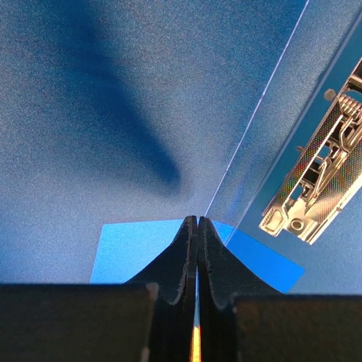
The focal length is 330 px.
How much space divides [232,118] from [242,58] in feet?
0.084

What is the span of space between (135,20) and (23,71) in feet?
0.118

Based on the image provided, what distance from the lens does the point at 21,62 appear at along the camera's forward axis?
0.096 meters

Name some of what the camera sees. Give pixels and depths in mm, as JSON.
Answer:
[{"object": "clip", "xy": [357, 128], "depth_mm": 126}]

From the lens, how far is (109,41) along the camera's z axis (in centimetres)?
10.0

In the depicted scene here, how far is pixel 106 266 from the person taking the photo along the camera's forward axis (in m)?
0.174

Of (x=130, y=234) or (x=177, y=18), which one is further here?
(x=130, y=234)

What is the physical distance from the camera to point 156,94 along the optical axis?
117 millimetres

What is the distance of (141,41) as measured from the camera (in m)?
0.103

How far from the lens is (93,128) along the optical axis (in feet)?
0.386

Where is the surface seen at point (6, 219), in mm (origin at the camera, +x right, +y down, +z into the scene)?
(-69, 15, 132)

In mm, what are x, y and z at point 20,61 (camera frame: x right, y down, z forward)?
(-46, -34, 95)

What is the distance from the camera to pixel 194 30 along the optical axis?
0.349 feet

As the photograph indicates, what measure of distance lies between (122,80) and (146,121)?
19 mm

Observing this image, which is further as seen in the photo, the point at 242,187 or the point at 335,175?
the point at 242,187

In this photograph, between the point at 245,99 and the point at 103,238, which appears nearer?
the point at 245,99

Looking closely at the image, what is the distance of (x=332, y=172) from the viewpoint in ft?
0.448

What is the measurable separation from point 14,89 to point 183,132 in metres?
0.061
